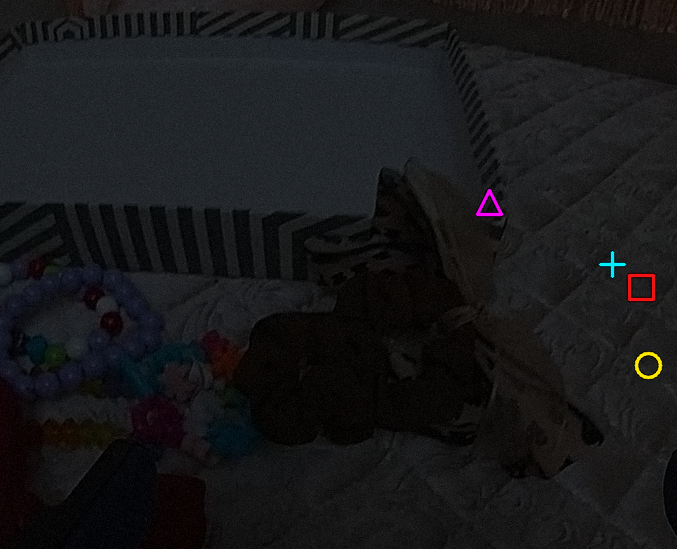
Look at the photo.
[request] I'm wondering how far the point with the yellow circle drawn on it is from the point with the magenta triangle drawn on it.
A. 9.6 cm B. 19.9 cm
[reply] A. 9.6 cm
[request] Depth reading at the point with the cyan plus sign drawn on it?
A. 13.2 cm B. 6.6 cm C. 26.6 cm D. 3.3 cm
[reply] C. 26.6 cm
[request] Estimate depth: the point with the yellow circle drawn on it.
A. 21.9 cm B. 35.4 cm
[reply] A. 21.9 cm
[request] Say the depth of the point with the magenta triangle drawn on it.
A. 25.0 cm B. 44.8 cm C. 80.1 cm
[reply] A. 25.0 cm
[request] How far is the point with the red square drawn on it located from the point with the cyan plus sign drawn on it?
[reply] 1.9 cm.
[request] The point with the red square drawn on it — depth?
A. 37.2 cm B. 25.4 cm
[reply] B. 25.4 cm
